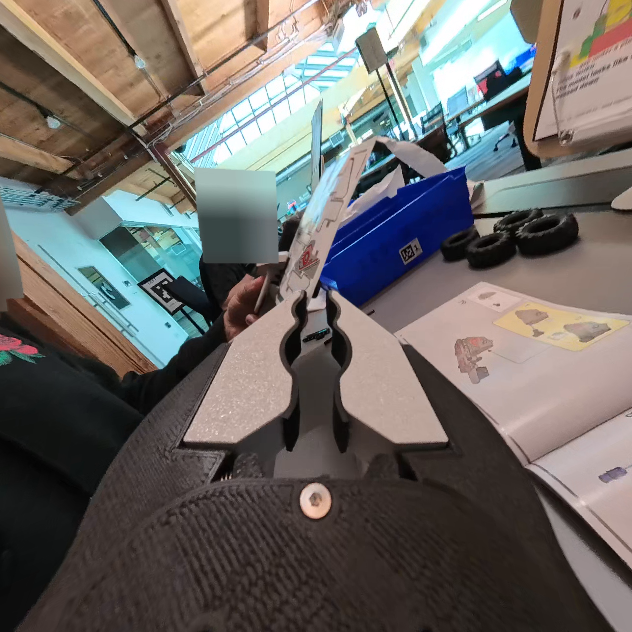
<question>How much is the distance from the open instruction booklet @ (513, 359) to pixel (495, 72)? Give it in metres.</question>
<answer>4.88 m</answer>
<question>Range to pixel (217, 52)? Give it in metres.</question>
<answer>4.07 m</answer>
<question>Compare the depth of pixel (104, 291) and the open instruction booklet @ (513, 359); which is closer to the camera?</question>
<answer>the open instruction booklet @ (513, 359)</answer>
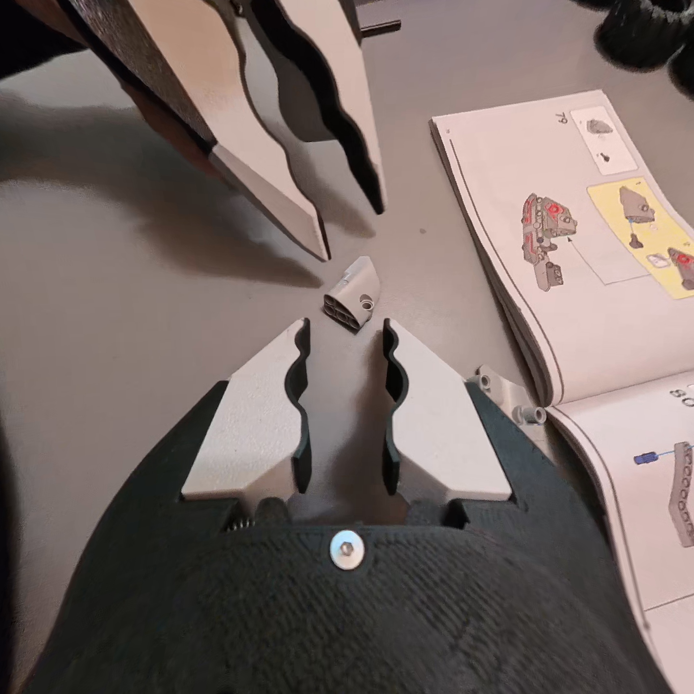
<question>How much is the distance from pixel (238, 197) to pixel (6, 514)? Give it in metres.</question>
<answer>0.20 m</answer>
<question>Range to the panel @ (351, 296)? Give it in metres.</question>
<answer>0.15 m</answer>
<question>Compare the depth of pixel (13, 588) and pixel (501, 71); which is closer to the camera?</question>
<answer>pixel (13, 588)</answer>
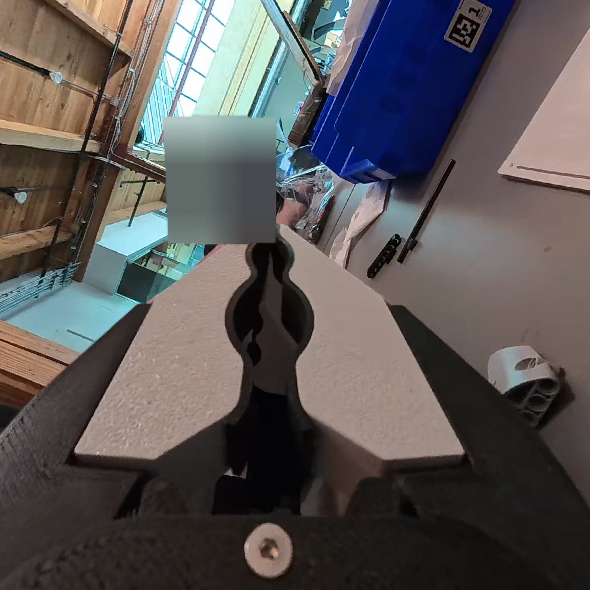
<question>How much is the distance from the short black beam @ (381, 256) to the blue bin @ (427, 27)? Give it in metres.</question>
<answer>0.21 m</answer>
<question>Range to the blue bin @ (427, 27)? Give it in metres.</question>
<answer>0.35 m</answer>
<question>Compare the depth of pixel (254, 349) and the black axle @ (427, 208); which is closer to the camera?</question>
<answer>pixel (254, 349)</answer>
